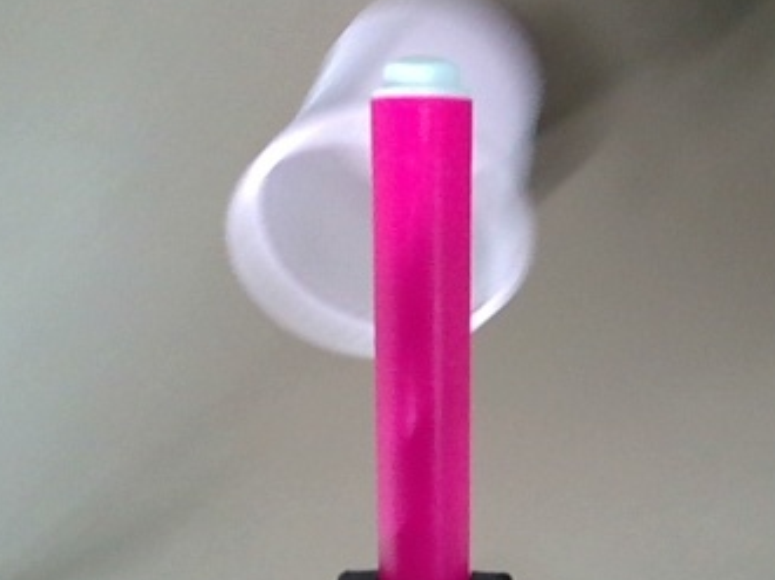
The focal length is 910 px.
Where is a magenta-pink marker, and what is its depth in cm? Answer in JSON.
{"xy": [421, 109], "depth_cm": 11.6}
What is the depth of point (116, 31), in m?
0.346
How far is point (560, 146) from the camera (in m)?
0.359
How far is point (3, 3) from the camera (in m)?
0.342
